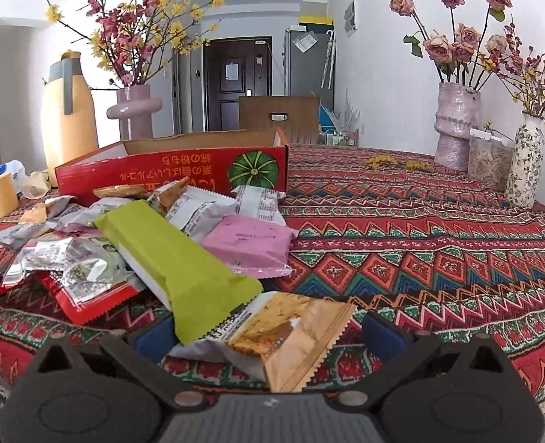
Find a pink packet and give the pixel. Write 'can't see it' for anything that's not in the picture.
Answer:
[250, 244]
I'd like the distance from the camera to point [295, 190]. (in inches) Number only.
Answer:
15.1
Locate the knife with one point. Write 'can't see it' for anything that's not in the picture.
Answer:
can't see it
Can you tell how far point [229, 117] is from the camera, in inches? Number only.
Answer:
181.7
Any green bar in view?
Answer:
yes
